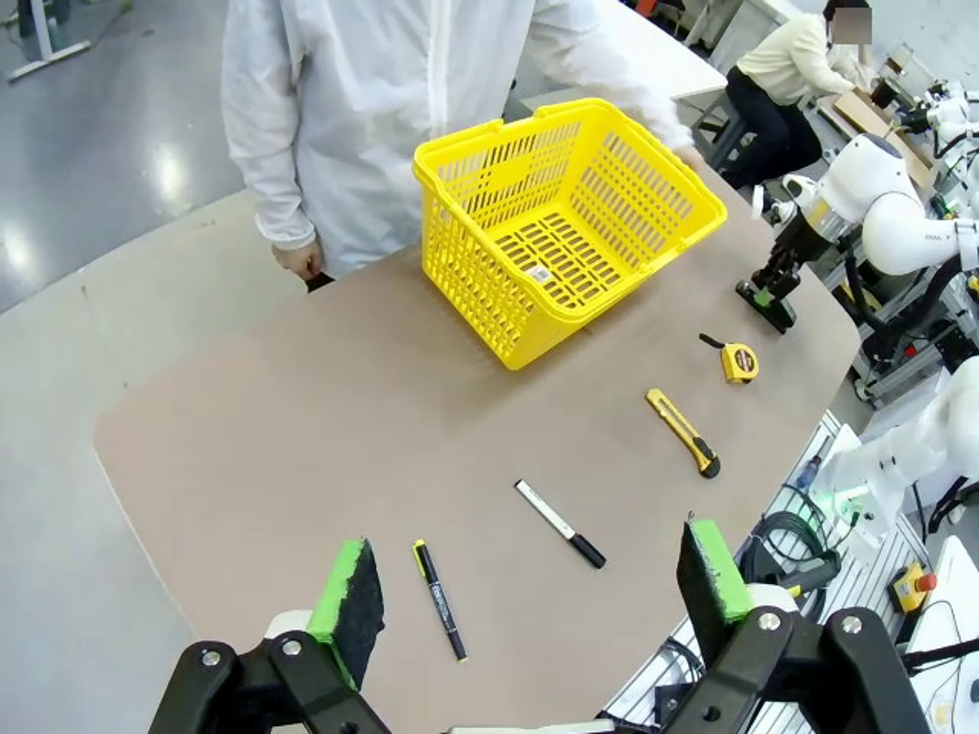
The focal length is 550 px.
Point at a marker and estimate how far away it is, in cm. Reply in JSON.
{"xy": [575, 539], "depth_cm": 59.9}
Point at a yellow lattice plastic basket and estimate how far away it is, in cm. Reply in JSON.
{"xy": [552, 210], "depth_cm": 83.0}
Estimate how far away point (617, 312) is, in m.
0.780
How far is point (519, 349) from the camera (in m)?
0.621
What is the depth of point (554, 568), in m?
0.582
